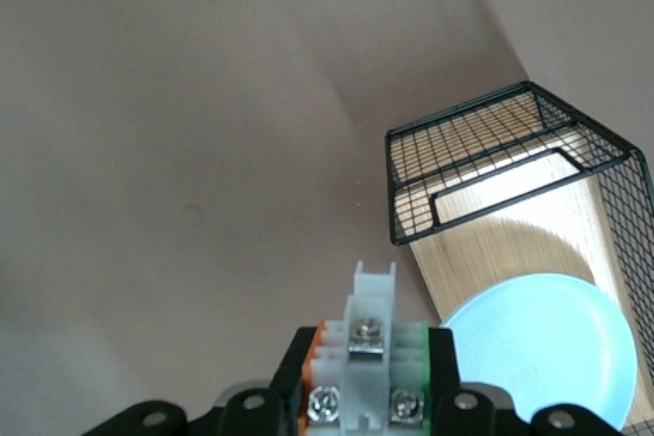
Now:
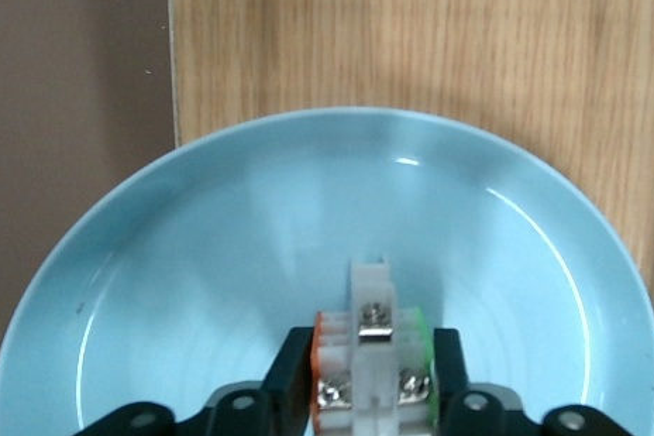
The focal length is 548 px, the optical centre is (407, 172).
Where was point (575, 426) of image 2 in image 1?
on the gripper
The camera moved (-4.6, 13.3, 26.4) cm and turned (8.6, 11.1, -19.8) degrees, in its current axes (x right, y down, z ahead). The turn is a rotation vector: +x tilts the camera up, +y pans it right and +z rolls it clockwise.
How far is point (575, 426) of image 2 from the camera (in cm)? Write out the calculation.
In image 1: it moves with the camera, so can't triangulate
Depth by eye ≈ 10.6 cm
